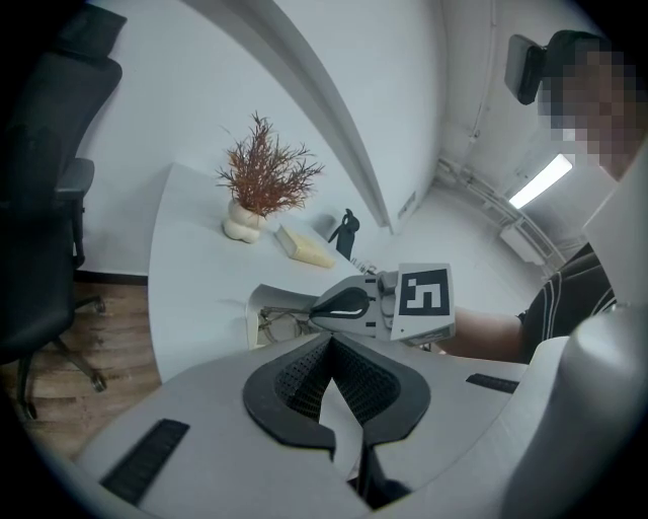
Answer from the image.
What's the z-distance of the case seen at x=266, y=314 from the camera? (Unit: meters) about 0.211 m
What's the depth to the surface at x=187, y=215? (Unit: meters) about 0.275 m
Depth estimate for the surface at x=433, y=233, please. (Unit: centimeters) about 288.5 cm
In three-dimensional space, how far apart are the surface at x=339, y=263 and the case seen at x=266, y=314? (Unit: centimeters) about 68.1 cm
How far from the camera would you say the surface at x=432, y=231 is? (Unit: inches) about 114.1 in
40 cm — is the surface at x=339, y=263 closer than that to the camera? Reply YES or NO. NO
